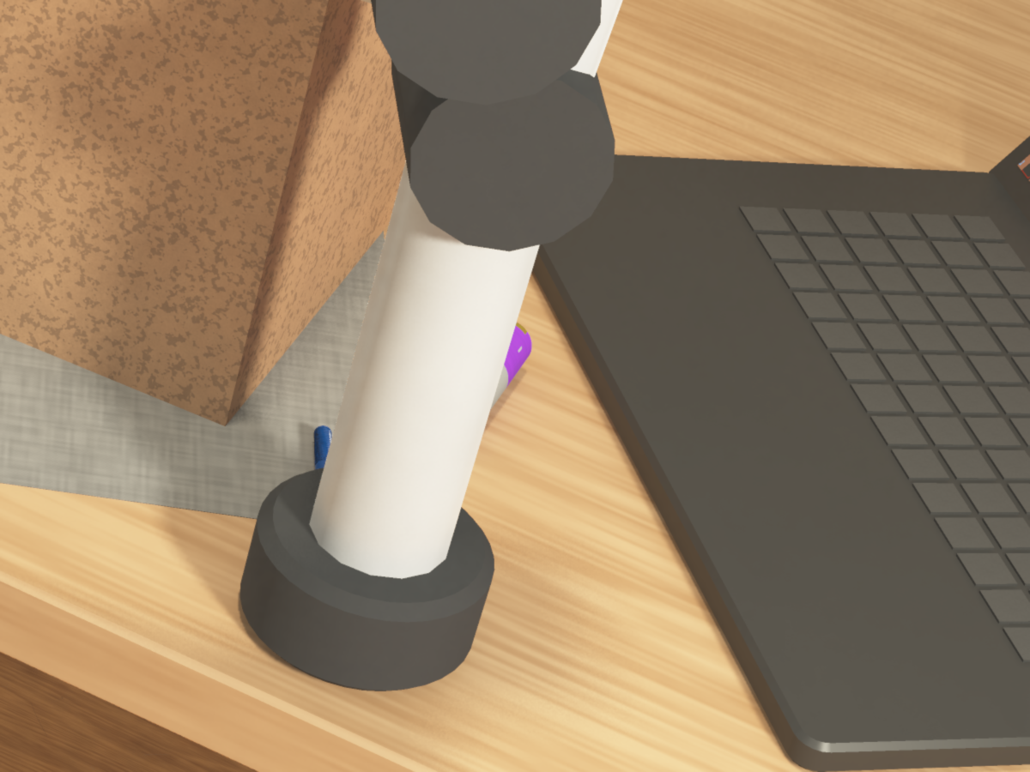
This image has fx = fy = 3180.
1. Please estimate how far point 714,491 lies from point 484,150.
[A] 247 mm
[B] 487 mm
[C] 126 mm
[A] 247 mm
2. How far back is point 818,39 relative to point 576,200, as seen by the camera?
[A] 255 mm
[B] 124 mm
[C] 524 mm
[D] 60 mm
[C] 524 mm
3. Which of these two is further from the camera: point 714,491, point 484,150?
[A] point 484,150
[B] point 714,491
[B] point 714,491
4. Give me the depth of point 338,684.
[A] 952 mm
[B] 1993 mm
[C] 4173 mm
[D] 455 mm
[A] 952 mm
